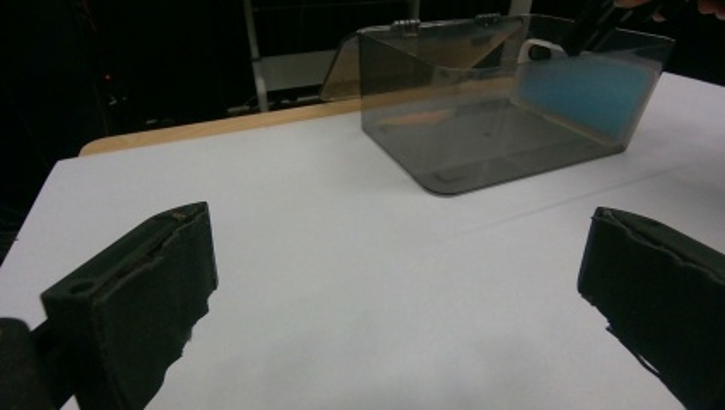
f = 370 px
The distance between the camera and the surface at (159, 190) comes out to 31 cm.
The distance between the camera and the surface at (672, 144) comes out to 37 cm.
The distance between the camera and the surface at (467, 128) comes out to 26 cm.
